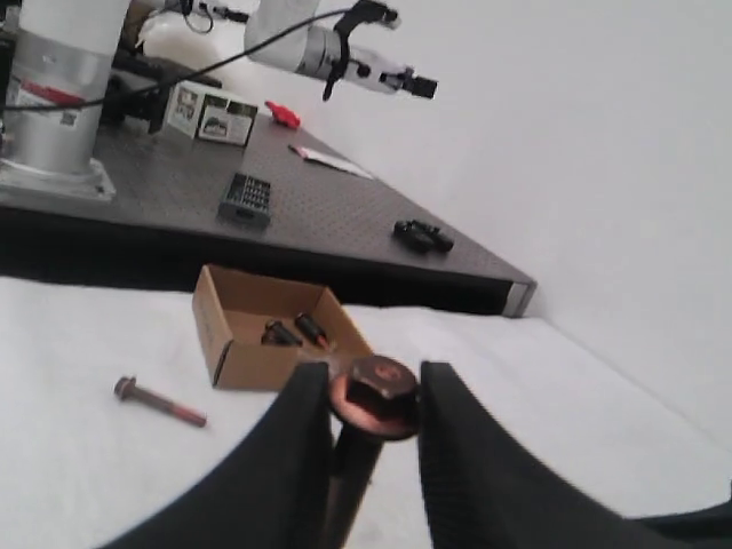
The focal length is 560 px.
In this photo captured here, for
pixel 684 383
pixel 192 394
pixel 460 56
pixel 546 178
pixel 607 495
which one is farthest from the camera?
pixel 460 56

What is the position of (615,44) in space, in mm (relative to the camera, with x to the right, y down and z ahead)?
(431, -357, 986)

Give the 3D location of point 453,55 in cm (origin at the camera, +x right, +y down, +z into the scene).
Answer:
(20.2, -45.5, 132.5)

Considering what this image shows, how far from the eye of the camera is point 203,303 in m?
0.57

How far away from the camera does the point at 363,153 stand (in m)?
1.61

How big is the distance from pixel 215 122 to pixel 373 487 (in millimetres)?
899

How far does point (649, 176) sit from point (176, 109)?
89.6cm

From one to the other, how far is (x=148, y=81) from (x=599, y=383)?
0.89 m

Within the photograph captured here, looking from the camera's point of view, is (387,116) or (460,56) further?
(387,116)

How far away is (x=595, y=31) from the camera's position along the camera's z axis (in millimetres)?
1023

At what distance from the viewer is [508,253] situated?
113.1cm

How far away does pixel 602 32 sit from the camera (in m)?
1.01

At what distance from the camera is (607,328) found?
0.94 m

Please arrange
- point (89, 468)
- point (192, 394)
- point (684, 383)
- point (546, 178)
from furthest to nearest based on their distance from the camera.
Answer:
1. point (546, 178)
2. point (684, 383)
3. point (192, 394)
4. point (89, 468)

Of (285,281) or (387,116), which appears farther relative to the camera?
(387,116)

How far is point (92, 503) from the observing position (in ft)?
1.14

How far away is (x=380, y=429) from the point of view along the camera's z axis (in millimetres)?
108

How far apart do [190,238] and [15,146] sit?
204 millimetres

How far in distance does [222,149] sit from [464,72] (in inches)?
22.46

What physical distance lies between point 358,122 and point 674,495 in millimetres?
1266

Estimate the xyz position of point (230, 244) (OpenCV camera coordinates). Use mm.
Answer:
(-167, -7, 692)

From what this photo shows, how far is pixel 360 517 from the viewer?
1.362ft

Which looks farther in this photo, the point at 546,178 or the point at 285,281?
the point at 546,178
